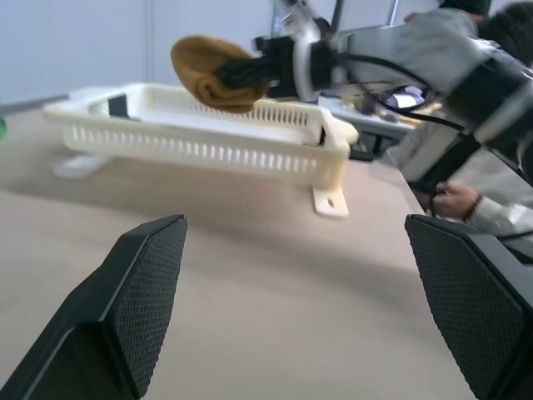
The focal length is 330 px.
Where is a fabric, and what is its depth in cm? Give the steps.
Pixel: (196, 56)
Opposite edges: (195, 98), (238, 47)
Size in the image = sqrt((238 - 195)^2 + (98 - 47)^2) = 67 px
Real size: about 6.8 cm
Depth = focal length * real size / size in the image = 330 * 6.8 / 67 = 33.5 cm
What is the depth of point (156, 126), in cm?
33.6
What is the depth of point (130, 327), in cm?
6.3
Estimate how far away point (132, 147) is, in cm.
36.0
